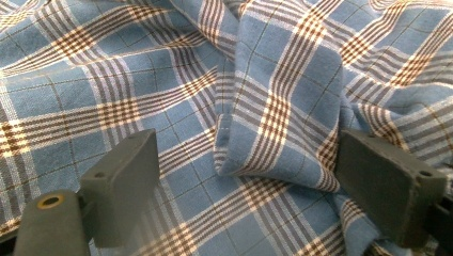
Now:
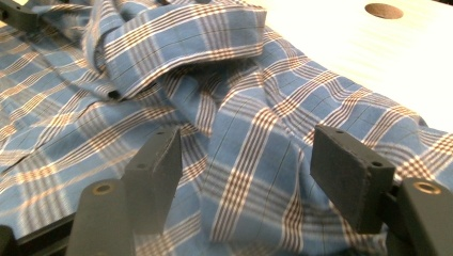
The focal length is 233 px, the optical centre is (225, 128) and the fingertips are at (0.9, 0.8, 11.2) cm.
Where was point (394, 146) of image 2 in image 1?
out of view
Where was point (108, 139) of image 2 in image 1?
[81, 46]
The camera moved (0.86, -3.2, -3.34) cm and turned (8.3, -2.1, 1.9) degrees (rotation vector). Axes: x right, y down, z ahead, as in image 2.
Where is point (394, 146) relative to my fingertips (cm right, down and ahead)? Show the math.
Match in image 1: out of view, so can't triangulate
Estimated depth ≈ 12.3 cm
Right of the camera = (x − centre x) × depth / focal length = (394 − 225) × 12.3 / 233 = 8.9 cm
Down from the camera = (y − centre y) × depth / focal length = (146 − 128) × 12.3 / 233 = 1.0 cm
From the fingertips = (right, down, depth) − fingertips = (8.9, 1.0, 12.3) − (0.9, 0.8, 11.2) = (8.0, 0.2, 1.1) cm
Would closing now pinch that exact spot? no
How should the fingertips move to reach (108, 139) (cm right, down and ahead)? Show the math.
Match in image 1: (81, 46)
Lens distortion: small
With the camera's turn undone = (81, 46) rotated by (-8.3, 2.1, -1.9) degrees = (96, 88)
Disparity in y = 88 − 139 = -51 px
Pixels from centre = 88 − 128 = -40 px
Depth = (focal length × move down − pixels from centre × move ahead) / disparity = (233 × (-3.2) − (-40) × (-3.34)) / (-51) = (-745.6 − 133.6) / (-51) = -879.2 / (-51) = 17.2 cm
Right of the camera = (x − centre x) × depth / focal length = (108 − 225) × 17.2 / 233 = -8.6 cm
Down from the camera = (y − centre y) × depth / focal length = (139 − 128) × 17.2 / 233 = 0.8 cm
From the fingertips = (right, down, depth) − fingertips = (-8.6, 0.8, 17.2) − (0.9, 0.8, 11.2) = (-9.5, 0.0, 6.0) cm
Would closing now pinch that exact spot? no
